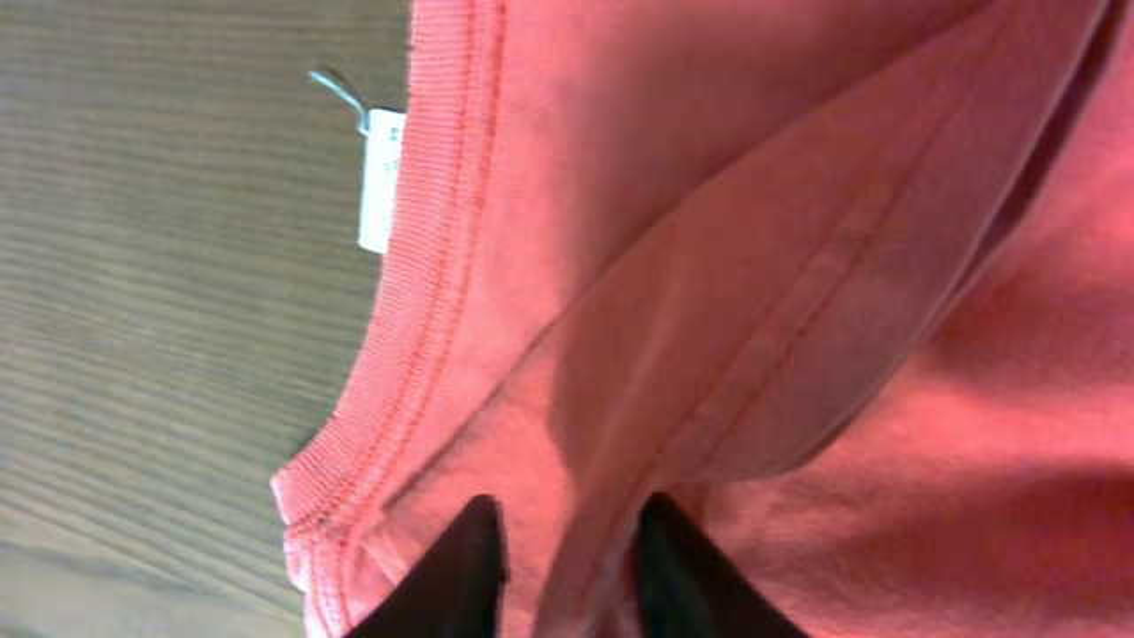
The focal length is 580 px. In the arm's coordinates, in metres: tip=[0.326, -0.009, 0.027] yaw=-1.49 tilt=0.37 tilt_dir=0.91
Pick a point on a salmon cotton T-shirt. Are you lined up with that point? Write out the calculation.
Salmon cotton T-shirt: at (757, 286)
Where the gripper would land: (605, 451)
Gap right in the image: about 0.028 m
Gap up in the image: about 0.037 m
Image right, in the arm's axes = (cos(yaw), sin(yaw)) = (cos(-1.49), sin(-1.49)) = (0.081, -0.997)
Image up, in the arm's axes = (-sin(yaw), cos(yaw)) = (0.997, 0.081)
Move = gap right * image right + gap up * image up = 0.028 * (0.081, -0.997) + 0.037 * (0.997, 0.081) = (0.039, -0.025) m
New position = tip + move = (0.326, -0.009) + (0.039, -0.025) = (0.365, -0.034) m
Distance to move = sqrt(0.039^2 + (-0.025)^2) = 0.046 m
Lined up (within 0.02 m)? 0.046 >= 0.02, so no
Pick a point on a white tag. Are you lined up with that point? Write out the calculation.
White tag: at (387, 121)
Where the gripper would land: (605, 451)
Gap right in the image: about -0.053 m
Gap up in the image: about 0.069 m
Image right, in the arm's axes = (cos(yaw), sin(yaw)) = (cos(-1.49), sin(-1.49)) = (0.081, -0.997)
Image up, in the arm's axes = (-sin(yaw), cos(yaw)) = (0.997, 0.081)
Move = gap right * image right + gap up * image up = -0.053 * (0.081, -0.997) + 0.069 * (0.997, 0.081) = (0.065, 0.058) m
New position = tip + move = (0.326, -0.009) + (0.065, 0.058) = (0.391, 0.049) m
Distance to move = sqrt(0.065^2 + 0.058^2) = 0.087 m
Lined up (within 0.02 m)? 0.087 >= 0.02, so no
